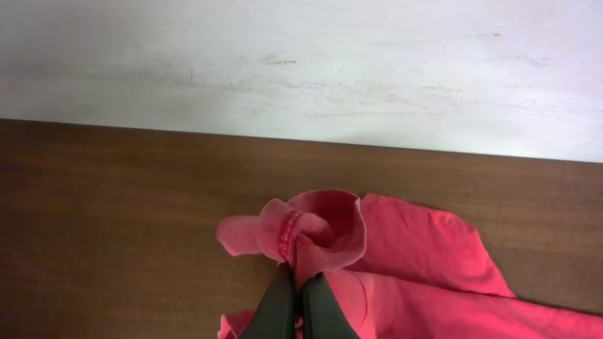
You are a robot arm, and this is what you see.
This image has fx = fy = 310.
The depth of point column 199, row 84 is 39.4 centimetres.
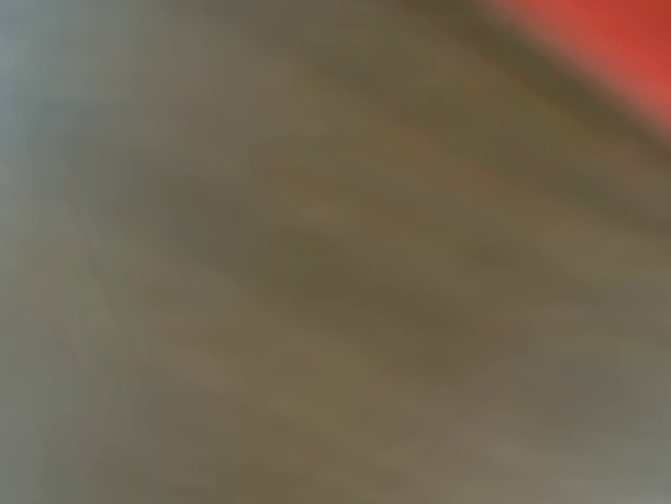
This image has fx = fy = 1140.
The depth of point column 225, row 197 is 20.1 centimetres.
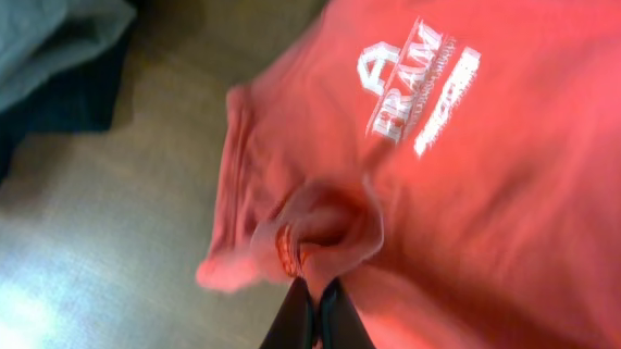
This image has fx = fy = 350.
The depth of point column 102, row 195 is 29.4 centimetres.
